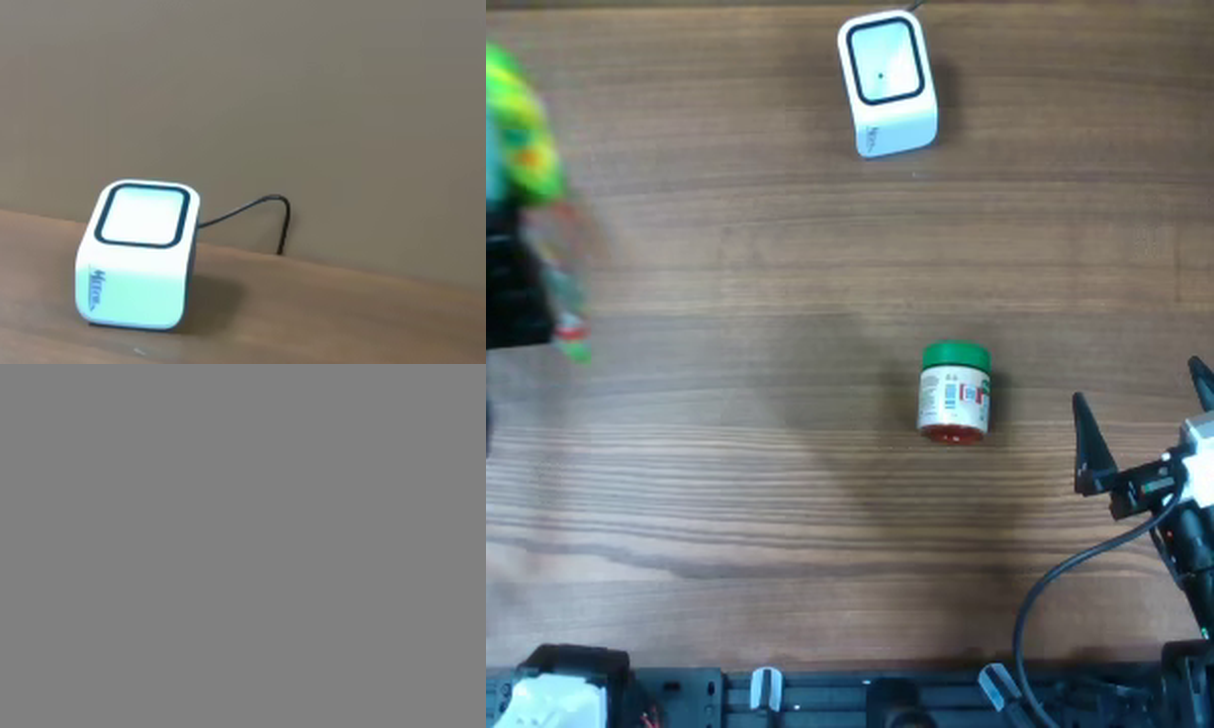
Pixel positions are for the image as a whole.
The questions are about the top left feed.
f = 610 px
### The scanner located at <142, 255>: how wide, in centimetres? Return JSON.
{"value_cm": 9.1}

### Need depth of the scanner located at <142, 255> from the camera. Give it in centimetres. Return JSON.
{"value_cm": 48.5}

